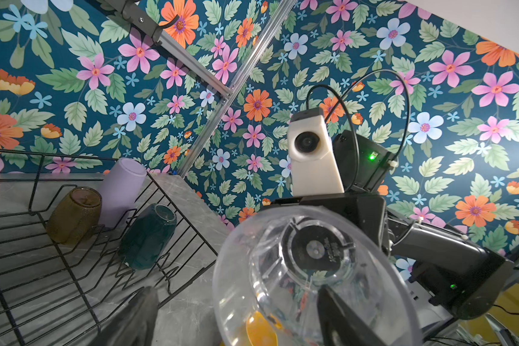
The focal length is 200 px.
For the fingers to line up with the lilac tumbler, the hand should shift 23.5 cm left.
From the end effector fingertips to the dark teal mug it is 34.5 cm.
